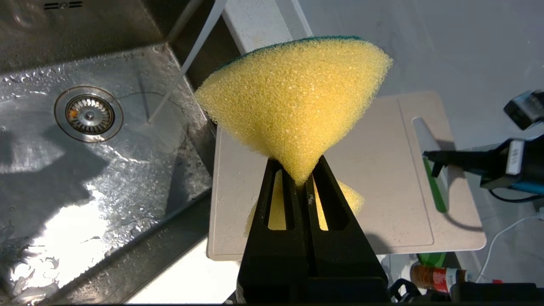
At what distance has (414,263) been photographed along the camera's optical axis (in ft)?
2.64

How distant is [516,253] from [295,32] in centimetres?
106.4

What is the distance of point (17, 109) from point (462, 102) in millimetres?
819

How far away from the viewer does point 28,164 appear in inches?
18.58

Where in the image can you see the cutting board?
(382,170)

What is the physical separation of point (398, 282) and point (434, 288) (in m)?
0.15

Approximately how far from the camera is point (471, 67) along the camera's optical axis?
504 millimetres

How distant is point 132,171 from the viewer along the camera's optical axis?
0.58 metres

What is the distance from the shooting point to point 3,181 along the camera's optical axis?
0.45 m

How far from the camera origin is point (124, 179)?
0.57 m

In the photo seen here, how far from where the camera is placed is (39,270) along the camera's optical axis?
0.46 metres

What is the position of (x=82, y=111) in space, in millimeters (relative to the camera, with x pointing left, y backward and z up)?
(378, -538, 92)

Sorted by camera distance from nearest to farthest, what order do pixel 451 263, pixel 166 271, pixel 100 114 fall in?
pixel 166 271, pixel 100 114, pixel 451 263

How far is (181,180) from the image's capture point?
639mm

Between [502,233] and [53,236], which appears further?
[502,233]

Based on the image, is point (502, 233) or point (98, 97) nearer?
point (98, 97)

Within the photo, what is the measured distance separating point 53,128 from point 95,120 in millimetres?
70

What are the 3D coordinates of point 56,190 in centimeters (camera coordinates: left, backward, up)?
(39.2, -49.1, -5.9)
